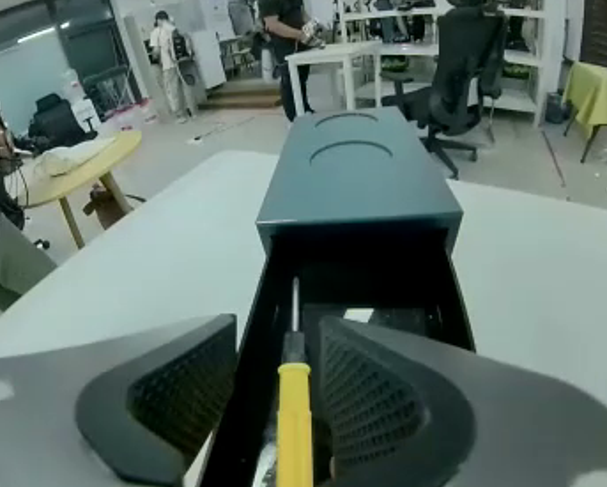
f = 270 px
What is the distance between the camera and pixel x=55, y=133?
2.37 m.
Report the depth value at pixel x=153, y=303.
0.25 m.
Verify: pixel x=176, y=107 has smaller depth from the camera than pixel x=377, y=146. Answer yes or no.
No.
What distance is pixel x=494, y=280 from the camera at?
0.21 m.
